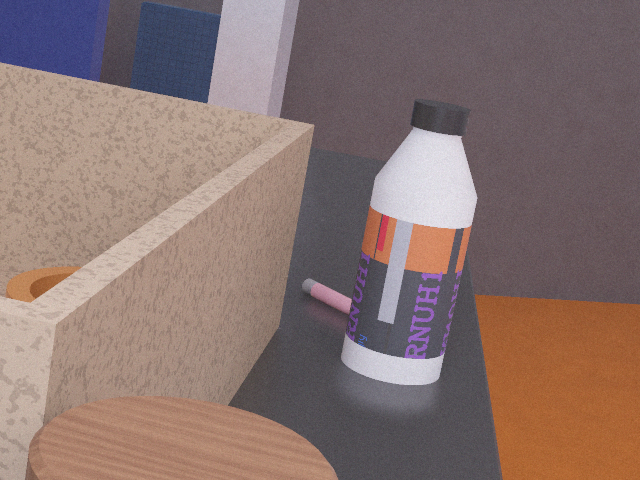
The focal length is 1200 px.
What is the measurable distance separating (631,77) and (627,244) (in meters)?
0.504

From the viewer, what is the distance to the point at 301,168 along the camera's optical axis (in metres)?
0.654

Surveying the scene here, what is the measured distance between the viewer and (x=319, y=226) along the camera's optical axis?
964 millimetres

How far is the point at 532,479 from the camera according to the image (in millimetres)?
2218

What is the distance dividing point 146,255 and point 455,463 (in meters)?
0.246

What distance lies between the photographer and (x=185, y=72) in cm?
271.1

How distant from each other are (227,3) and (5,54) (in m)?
0.591

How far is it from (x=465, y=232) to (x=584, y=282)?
9.865 ft

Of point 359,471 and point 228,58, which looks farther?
point 228,58

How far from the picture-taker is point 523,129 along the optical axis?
10.903ft

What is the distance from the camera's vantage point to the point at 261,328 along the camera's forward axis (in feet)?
2.061

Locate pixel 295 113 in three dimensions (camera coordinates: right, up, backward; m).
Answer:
(-0.063, 0.323, -3.063)

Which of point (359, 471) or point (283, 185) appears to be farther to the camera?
point (283, 185)

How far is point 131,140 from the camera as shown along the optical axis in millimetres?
676

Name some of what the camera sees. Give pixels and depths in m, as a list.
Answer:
- bottle (413,252): 0.622 m

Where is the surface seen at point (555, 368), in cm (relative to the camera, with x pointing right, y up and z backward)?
(56.8, -31.0, -288.9)

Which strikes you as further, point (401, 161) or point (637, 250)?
point (637, 250)

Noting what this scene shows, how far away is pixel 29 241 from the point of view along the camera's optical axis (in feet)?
2.292
